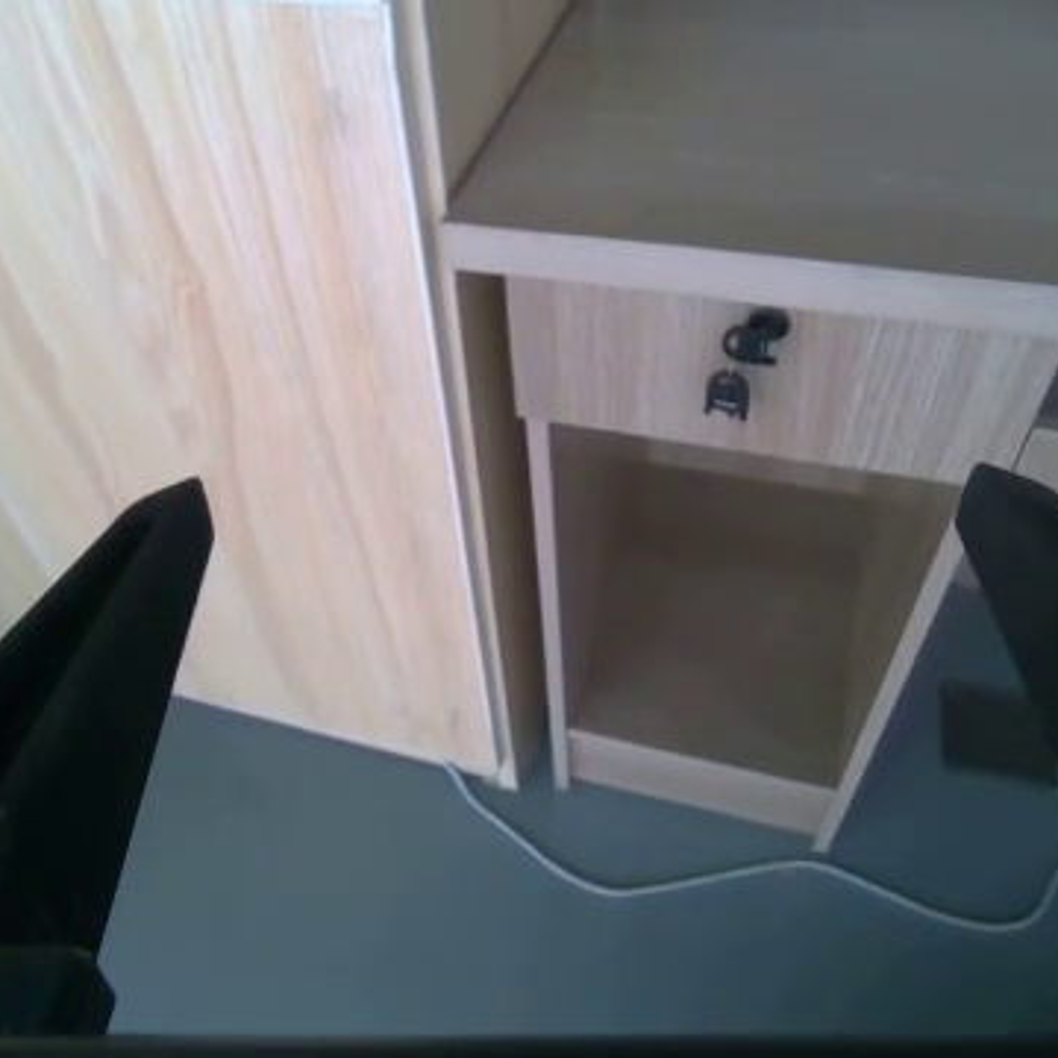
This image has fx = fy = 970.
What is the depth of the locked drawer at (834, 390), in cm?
53.4
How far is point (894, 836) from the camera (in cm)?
98.2
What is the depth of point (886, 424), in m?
0.548
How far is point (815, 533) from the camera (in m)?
1.057
